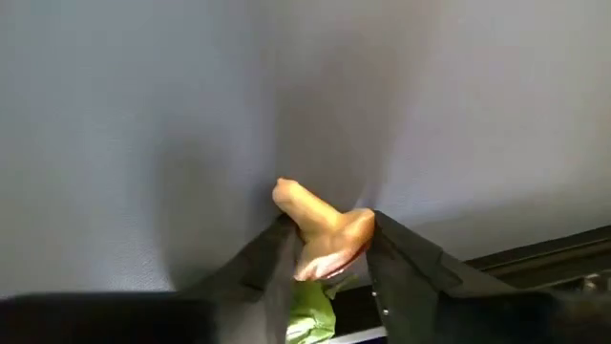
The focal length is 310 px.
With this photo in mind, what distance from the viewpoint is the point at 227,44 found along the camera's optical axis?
0.084 m

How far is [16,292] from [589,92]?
0.723 ft

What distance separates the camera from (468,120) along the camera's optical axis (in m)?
0.103

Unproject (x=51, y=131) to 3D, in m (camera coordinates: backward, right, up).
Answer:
(-0.093, -0.078, 0.013)

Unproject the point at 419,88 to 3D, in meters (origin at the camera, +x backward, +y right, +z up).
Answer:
(-0.096, 0.035, 0.026)

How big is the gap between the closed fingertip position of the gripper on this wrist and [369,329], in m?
0.041

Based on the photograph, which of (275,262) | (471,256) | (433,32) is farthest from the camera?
(471,256)

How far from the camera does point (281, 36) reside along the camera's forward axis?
8.5 centimetres

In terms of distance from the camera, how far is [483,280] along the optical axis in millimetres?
61

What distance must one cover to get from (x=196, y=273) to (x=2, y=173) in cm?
7.1

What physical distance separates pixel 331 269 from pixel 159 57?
0.258 ft

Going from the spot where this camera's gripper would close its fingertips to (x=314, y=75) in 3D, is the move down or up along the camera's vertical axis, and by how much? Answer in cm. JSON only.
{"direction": "up", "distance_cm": 4.7}

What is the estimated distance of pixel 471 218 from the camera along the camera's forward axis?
4.74 inches

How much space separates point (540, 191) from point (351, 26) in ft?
0.313

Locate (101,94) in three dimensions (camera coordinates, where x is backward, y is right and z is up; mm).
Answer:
(-89, -59, 23)

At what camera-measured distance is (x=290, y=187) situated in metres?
0.098

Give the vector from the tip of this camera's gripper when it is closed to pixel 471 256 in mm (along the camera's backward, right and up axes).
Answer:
(-20, 58, -16)

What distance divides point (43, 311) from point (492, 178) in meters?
0.126

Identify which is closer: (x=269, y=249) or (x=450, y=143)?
(x=269, y=249)

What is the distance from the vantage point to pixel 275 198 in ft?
0.325

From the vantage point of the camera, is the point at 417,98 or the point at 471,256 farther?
the point at 471,256

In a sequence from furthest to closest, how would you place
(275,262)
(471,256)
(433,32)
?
(471,256) > (433,32) > (275,262)

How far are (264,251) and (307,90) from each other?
4.9 cm

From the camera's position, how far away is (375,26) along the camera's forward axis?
0.086m

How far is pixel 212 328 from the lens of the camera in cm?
3.5

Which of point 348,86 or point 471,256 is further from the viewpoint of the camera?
point 471,256

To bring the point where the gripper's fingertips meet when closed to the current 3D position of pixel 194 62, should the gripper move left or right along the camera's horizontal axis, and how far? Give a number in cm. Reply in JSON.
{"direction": "left", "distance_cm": 4.2}
